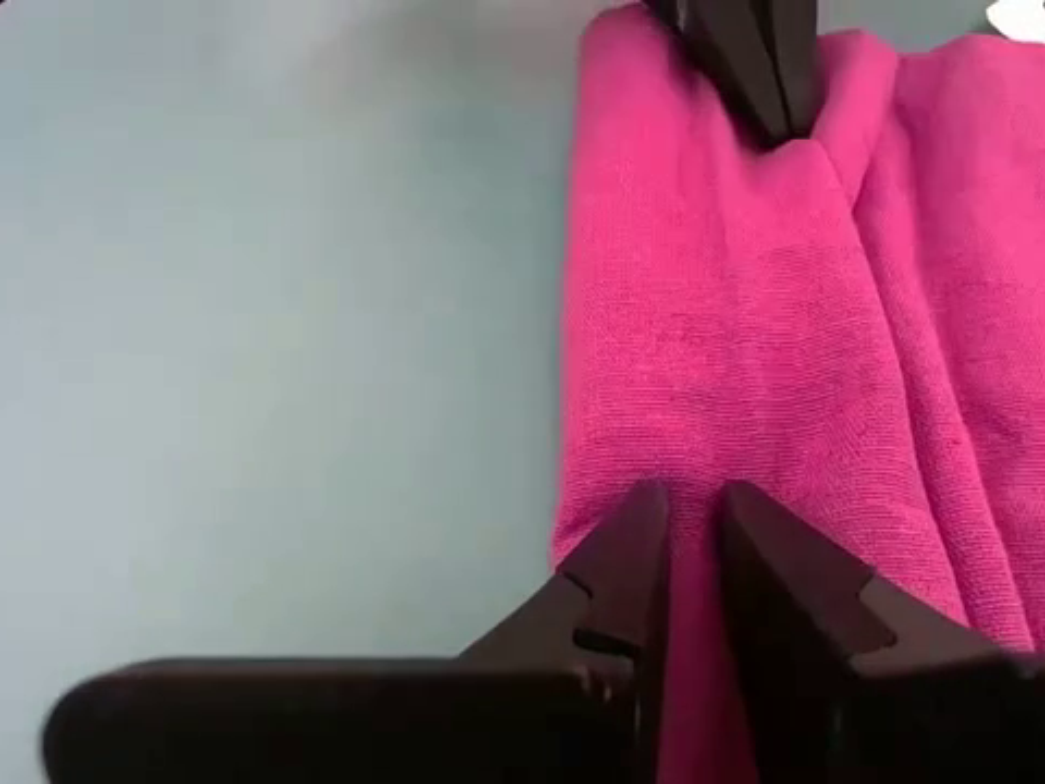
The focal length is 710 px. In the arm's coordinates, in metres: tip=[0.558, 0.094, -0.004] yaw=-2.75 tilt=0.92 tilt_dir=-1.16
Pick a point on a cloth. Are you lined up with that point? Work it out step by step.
Cloth: at (943, 319)
Going straight down, the gripper lands at: (687, 516)
Offset right in the picture ~ 0.048 m
Offset up in the picture ~ 0.038 m
Picture right, in the arm's axes = (cos(yaw), sin(yaw)) = (cos(-2.75), sin(-2.75)) = (-0.924, -0.382)
Picture up, in the arm's axes = (-sin(yaw), cos(yaw)) = (0.382, -0.924)
Move = offset right * picture right + offset up * picture up = 0.048 * (-0.924, -0.382) + 0.038 * (0.382, -0.924) = (-0.030, -0.053) m
Target = tip + move = (0.558, 0.094) + (-0.030, -0.053) = (0.528, 0.041) m
Length of the move = sqrt((-0.030)**2 + (-0.053)**2) = 0.061 m
Lined up (within 0.02 m)? 0.061 >= 0.02, so no
